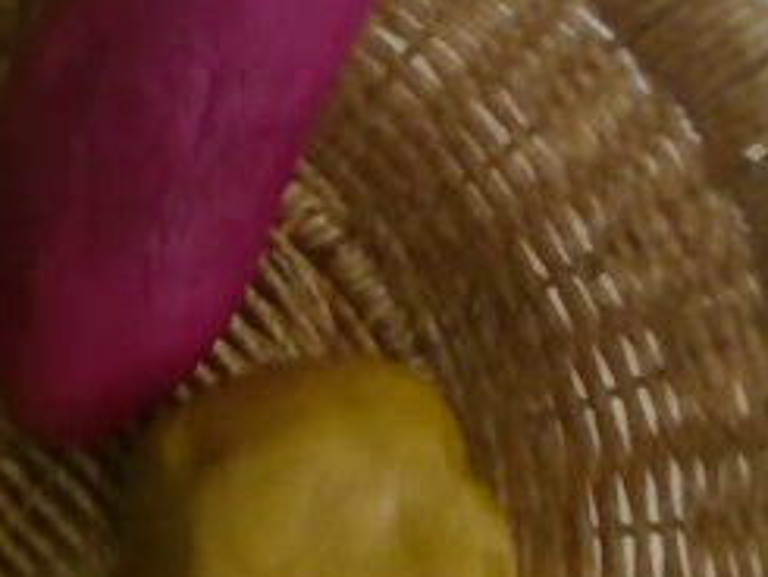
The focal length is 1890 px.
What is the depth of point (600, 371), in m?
0.310
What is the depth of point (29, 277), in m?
0.281
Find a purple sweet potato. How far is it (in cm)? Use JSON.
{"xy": [164, 98], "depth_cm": 27.2}
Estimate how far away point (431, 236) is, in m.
0.325
